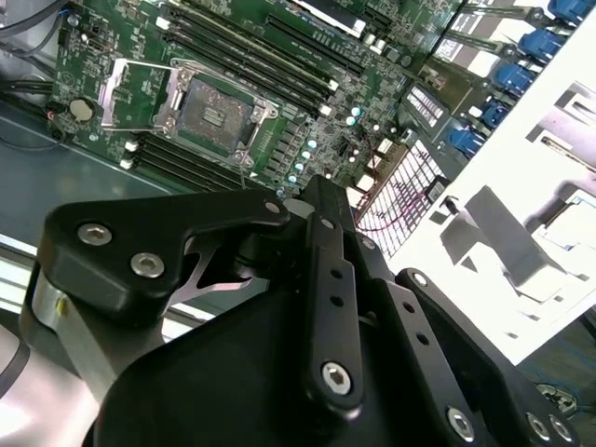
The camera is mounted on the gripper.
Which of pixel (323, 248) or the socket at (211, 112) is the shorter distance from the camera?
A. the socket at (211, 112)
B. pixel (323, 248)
B
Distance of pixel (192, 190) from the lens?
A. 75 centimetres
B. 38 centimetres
B
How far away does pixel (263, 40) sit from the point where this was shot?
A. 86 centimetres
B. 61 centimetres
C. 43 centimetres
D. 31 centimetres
D
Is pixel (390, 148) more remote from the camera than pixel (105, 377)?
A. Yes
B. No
A
